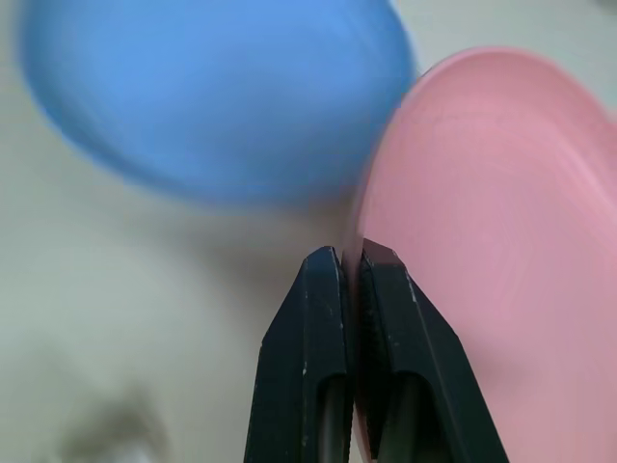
(1) Less than 6 cm between the lens and the surface at x=346, y=296?
Solution: nope
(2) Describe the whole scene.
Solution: A dark two-fingered gripper is holding the rim of a pink plate or shallow dish, which is tilted up on the right. A blue round or oval dish lies behind it at the upper left, on a pale surface. A blurry greyish object is partly visible at the lower left.
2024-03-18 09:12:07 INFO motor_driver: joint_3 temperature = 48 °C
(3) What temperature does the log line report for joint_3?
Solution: The log reports a temperature of 48 °C for joint_3.
(4) Camera-to-surface at x=457, y=344 range? Tell me briefly.
Solution: The surface at x=457, y=344 sits 6.5 cm from the camera.
(5) The pink plate @ x=492, y=242 and the surface at x=270, y=343: which of them is farther from the lens? Use a full sentence.
Solution: Between the surface at x=270, y=343 and the pink plate @ x=492, y=242, the one that lies farther from the camera is the pink plate @ x=492, y=242.
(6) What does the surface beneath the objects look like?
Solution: It is a plain, pale greyish surface that appears out of focus.
(7) Tell me the distance between the pink plate @ x=492, y=242 and the surface at x=270, y=343. Use a full sentence.
Solution: The distance separating the pink plate @ x=492, y=242 and the surface at x=270, y=343 is roughly 11.2 cm.
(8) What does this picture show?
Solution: It shows a black gripper pinching the edge of a pink dish, with a blurred blue dish in the background.
